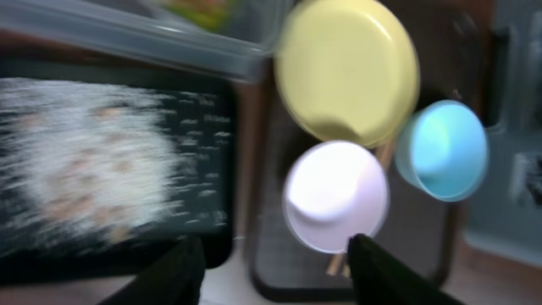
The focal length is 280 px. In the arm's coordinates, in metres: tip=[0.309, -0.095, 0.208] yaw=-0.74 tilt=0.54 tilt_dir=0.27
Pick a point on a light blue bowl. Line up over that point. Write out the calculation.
Light blue bowl: at (441, 152)
Where the gripper would land: (212, 182)
Gap right in the picture ≈ 0.314 m
Gap up in the picture ≈ 0.036 m
Picture right, in the arm's axes = (cos(yaw), sin(yaw)) = (cos(-0.74), sin(-0.74)) = (0.738, -0.674)
Picture up, in the arm's axes = (-sin(yaw), cos(yaw)) = (0.674, 0.738)
Move = gap right · picture right + gap up · picture up = 0.314 · (0.738, -0.674) + 0.036 · (0.674, 0.738) = (0.256, -0.185) m
Target = tip + move = (0.309, -0.095) + (0.256, -0.185) = (0.565, -0.280) m
Length of the move = √(0.256² + (-0.185)²) = 0.316 m
Lined up to begin with (within 0.02 m)? 0.316 ≥ 0.02, so no
